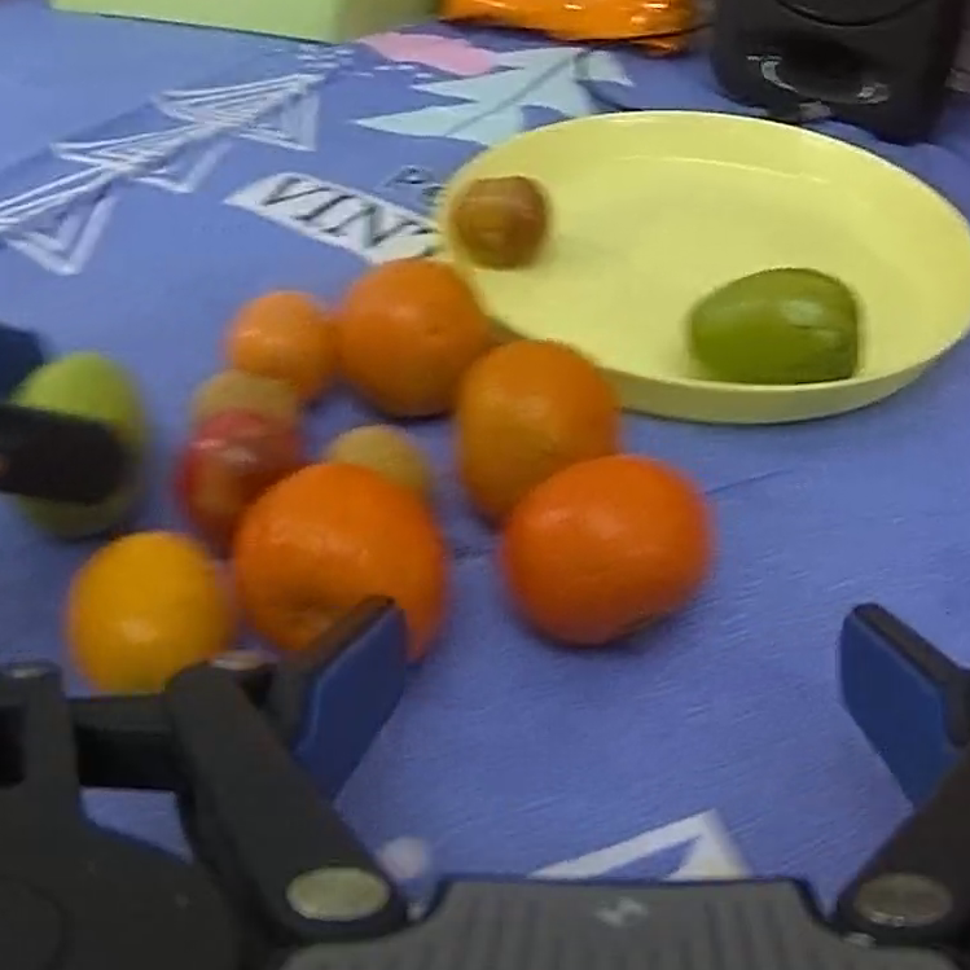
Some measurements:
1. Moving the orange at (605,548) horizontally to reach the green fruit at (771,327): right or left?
right
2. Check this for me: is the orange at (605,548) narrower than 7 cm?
yes
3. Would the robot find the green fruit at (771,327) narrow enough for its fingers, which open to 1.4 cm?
no
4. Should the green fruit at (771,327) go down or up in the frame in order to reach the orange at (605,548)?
down
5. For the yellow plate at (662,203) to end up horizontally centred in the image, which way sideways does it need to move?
left
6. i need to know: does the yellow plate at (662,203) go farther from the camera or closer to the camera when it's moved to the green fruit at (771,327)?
closer
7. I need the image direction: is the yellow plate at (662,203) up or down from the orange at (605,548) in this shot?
up
